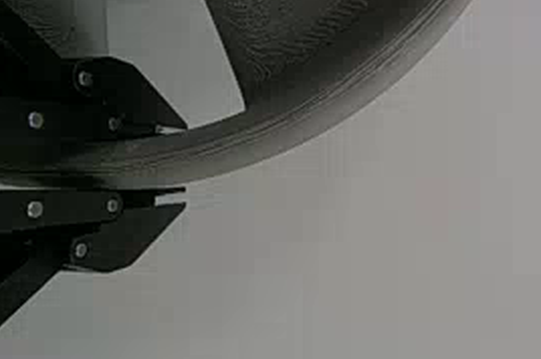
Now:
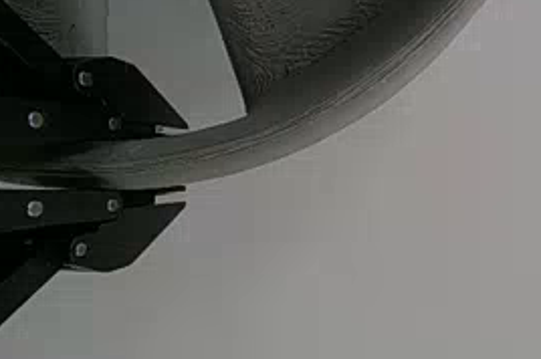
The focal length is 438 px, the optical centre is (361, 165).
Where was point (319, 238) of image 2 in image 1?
[278, 275]
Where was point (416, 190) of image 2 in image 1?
[371, 230]
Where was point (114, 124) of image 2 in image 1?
on the gripper
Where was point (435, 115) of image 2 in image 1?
[388, 162]
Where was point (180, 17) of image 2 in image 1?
[160, 68]
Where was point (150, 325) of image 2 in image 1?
out of view
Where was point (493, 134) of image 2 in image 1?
[441, 179]
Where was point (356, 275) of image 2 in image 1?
[312, 311]
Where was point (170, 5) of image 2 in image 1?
[151, 57]
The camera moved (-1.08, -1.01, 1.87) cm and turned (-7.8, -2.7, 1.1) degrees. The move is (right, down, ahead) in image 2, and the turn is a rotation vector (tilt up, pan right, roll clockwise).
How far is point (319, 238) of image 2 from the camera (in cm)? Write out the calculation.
Match in image 1: (278, 275)
Lens distortion: small
With the camera's turn undone = (278, 275) rotated by (7.8, 2.7, -1.1) degrees = (302, 214)
Shift in y = 214 - 238 = -24 px
Pixels from centre = 214 - 165 = 49 px
Depth = (focal length × move down - pixels from centre × move ahead) / shift = (438 × (-1.01) - 49 × 1.87) / (-24) = (-442.38 - 91.63) / (-24) = -534.01 / (-24) = 22.3 cm
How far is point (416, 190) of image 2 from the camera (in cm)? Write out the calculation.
Match in image 1: (371, 230)
Lens distortion: small
With the camera's turn undone = (371, 230) rotated by (7.8, 2.7, -1.1) degrees = (392, 170)
Shift in x = 392 - 416 = -24 px
Pixels from centre = 392 - 361 = 31 px
Depth = (focal length × move right - pixels from centre × move ahead) / shift = (438 × (-1.08) - 31 × 1.87) / (-24) = (-473.04 - 57.97) / (-24) = -531.01 / (-24) = 22.1 cm
